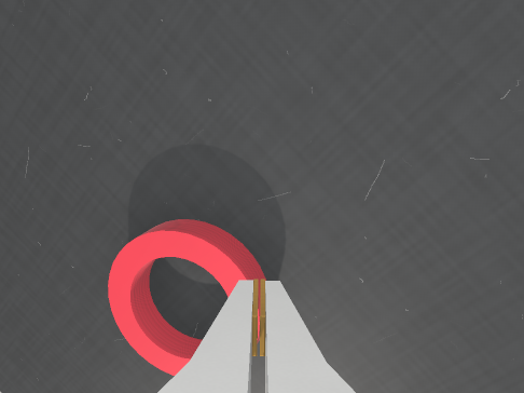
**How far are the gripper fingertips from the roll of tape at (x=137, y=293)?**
18.5 centimetres

